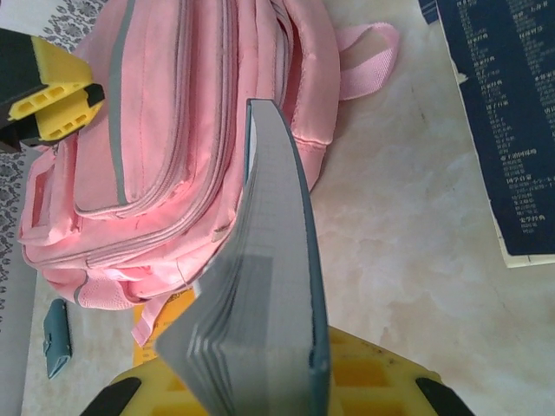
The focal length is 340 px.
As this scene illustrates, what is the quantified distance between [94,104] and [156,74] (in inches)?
3.13

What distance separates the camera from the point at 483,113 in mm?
200

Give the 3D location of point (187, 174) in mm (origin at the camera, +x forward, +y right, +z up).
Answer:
(260, -69, 28)

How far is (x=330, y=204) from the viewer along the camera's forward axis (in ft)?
0.925

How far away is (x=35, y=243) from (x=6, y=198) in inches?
20.48

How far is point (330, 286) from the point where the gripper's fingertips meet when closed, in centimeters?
18.1

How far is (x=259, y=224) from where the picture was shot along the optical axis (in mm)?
65

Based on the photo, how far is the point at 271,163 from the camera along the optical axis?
0.076 m

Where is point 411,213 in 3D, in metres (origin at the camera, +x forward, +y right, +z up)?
(0.239, 0.094, -0.001)

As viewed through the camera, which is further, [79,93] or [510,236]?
[79,93]

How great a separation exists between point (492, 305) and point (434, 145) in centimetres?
11.0

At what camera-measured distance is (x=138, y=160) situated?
0.854 feet

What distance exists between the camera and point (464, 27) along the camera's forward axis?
0.219m

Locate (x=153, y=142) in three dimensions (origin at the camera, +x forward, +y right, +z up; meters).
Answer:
(0.254, -0.093, 0.052)

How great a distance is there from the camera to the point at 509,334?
0.191m

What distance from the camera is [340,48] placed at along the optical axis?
0.304 m

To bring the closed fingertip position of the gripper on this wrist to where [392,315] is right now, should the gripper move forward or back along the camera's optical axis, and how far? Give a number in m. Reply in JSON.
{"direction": "forward", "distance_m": 0.140}

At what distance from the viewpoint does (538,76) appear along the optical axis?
0.618ft

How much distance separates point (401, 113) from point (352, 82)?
0.057 meters

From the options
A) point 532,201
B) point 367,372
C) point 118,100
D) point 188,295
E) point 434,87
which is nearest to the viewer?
point 367,372

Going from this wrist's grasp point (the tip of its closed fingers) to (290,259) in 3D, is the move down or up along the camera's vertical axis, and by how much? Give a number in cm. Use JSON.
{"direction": "up", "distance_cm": 2.7}

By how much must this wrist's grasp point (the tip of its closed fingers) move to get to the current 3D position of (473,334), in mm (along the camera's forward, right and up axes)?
(108, 117, -38)

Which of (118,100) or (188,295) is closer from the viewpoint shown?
(118,100)

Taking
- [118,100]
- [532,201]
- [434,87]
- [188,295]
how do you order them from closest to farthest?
[532,201] → [434,87] → [118,100] → [188,295]

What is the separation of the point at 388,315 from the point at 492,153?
122 millimetres

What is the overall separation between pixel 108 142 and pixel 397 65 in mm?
243
